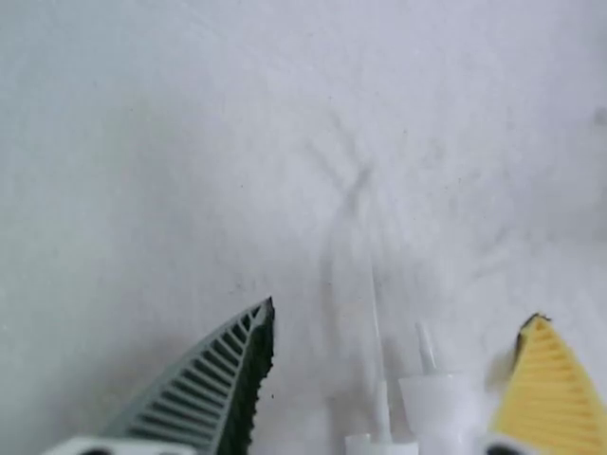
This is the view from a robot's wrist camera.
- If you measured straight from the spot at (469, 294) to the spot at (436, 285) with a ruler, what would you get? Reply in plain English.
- About 1.3 cm apart.
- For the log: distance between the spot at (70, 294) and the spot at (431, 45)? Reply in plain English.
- 20.5 cm
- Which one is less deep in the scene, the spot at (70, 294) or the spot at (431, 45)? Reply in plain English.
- I'd say the spot at (70, 294).
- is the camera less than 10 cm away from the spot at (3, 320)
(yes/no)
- no
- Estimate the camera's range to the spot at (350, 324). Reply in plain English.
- Somewhere near 17.0 cm.
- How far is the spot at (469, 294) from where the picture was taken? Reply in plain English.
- Roughly 17.2 cm.
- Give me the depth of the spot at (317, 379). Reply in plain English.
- Around 16.4 cm.
